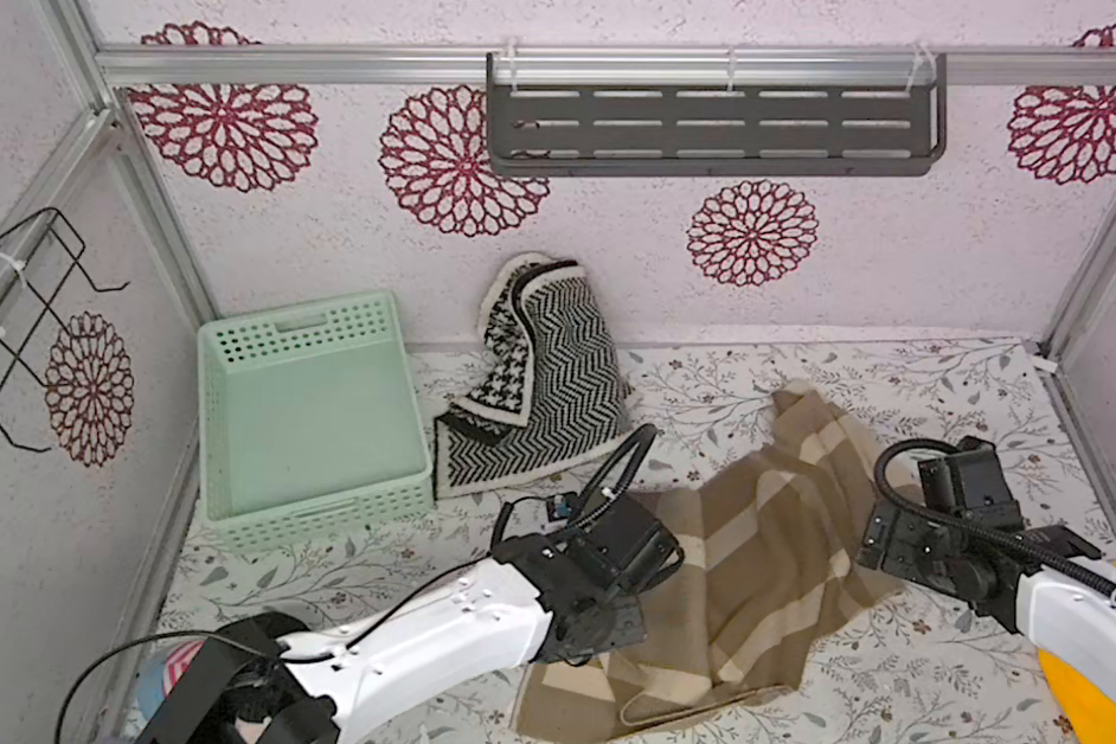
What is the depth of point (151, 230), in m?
1.081
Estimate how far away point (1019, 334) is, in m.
1.265
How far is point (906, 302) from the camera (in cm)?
124.8
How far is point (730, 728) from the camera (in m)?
0.896
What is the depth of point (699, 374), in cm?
121.6
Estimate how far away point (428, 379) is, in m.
1.212
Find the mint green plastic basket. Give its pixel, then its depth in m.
(326, 378), 1.231 m
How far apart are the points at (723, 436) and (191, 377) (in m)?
0.677
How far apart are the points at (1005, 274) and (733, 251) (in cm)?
37.1
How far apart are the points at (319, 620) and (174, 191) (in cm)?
55.2
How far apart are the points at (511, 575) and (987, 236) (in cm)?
86.5
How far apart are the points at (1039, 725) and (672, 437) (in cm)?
52.2
